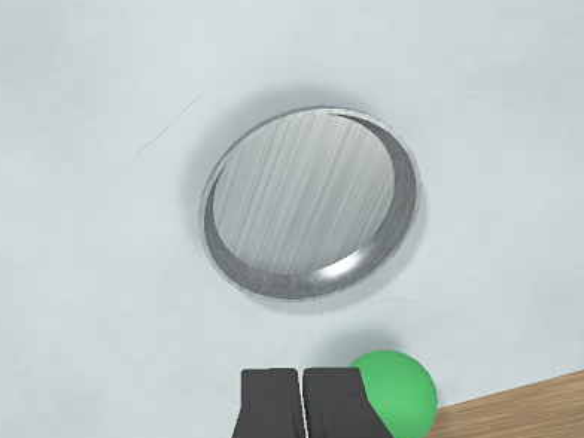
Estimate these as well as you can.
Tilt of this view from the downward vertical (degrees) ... 36 degrees
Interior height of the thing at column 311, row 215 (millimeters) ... 9 mm
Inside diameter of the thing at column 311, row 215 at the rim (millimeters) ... 69 mm
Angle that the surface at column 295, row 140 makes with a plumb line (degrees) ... 90 degrees
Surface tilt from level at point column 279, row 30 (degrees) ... 0 degrees
